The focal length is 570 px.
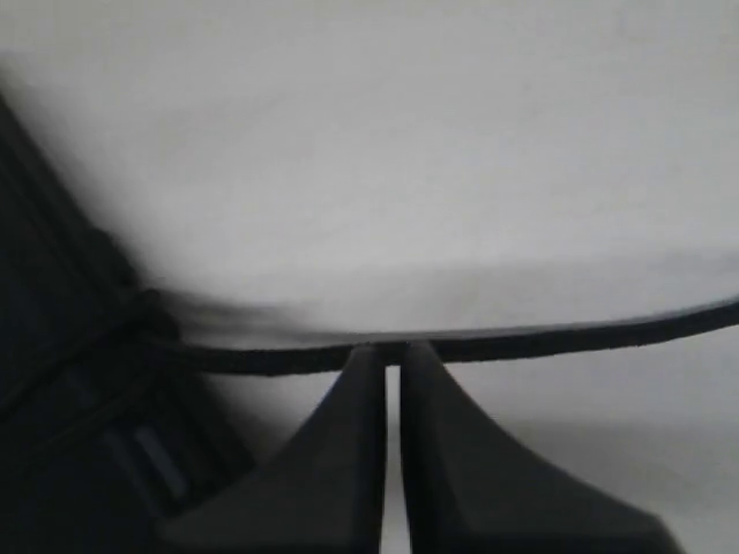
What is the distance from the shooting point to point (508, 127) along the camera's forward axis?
0.719 feet

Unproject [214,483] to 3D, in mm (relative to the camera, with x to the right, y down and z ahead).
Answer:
(-57, 84, 210)

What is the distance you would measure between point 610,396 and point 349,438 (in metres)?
0.154

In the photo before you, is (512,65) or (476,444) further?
(512,65)

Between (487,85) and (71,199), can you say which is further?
(71,199)

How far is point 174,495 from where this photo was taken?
20.8 centimetres

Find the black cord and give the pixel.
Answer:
[553,341]

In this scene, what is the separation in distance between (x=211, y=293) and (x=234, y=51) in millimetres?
105

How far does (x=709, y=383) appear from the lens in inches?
7.73

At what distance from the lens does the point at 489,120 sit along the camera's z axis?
221 millimetres

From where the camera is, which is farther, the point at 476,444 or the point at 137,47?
the point at 137,47

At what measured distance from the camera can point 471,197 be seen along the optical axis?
22.0cm

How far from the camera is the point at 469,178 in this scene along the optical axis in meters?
0.220

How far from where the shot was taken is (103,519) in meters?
0.218

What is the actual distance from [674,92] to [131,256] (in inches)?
8.89

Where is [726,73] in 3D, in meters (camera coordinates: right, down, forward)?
(0.128, -0.064, 0.205)

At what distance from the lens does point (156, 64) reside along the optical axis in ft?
0.836
